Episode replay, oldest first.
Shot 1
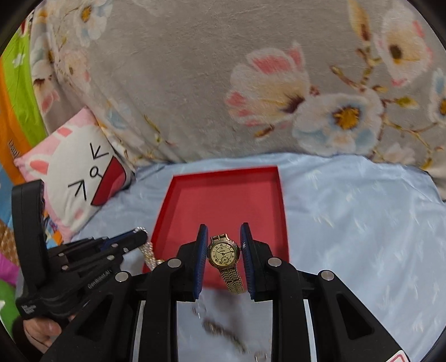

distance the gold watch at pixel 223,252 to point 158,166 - 500 millimetres.
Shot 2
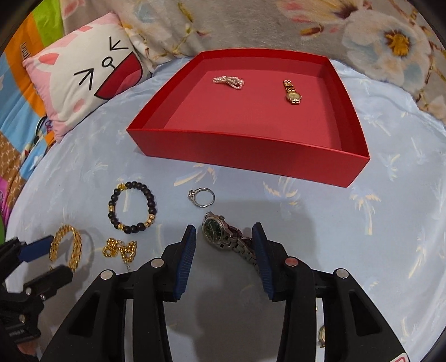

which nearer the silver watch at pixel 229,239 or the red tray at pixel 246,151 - The silver watch.
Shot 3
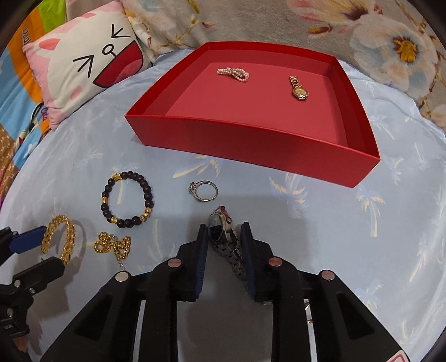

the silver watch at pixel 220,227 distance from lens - 119 millimetres.
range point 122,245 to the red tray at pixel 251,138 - 138 millimetres.
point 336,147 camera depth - 107 millimetres.
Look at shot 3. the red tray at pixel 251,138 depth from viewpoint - 132 millimetres.
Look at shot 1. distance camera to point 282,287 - 54 millimetres.
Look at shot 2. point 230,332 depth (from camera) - 90 millimetres.
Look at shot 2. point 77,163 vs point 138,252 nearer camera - Point 138,252.
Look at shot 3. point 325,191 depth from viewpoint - 140 millimetres.
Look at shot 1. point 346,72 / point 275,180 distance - 283 millimetres.
